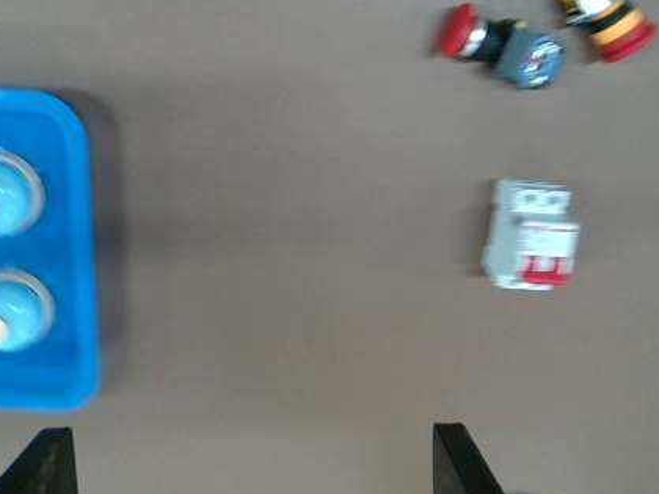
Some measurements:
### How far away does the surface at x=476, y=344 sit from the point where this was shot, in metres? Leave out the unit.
0.523

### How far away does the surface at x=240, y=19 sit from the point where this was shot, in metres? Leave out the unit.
0.424

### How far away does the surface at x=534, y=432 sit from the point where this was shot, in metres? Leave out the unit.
0.556

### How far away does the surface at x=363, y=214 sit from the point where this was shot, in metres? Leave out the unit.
0.478

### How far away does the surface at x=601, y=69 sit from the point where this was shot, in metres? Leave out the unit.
0.448

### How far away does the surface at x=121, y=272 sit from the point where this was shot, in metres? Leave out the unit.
0.489

